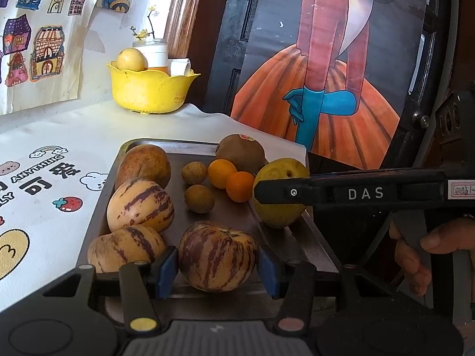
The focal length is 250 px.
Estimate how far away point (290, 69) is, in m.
0.734
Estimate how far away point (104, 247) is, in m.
0.131
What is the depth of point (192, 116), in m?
0.572
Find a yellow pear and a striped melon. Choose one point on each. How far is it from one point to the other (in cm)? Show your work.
Yellow pear: at (130, 58), depth ≈ 41.2 cm
Striped melon: at (217, 255), depth ≈ 12.6 cm
Difference across the image ≈ 32.7 cm
Depth difference = 41.2 - 12.6 = 28.6 cm
Distance = sqrt(difference across the image^2 + depth difference^2) = sqrt(32.7^2 + 28.6^2) = 43.4 cm
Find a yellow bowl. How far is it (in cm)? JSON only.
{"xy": [149, 90], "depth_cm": 46.0}
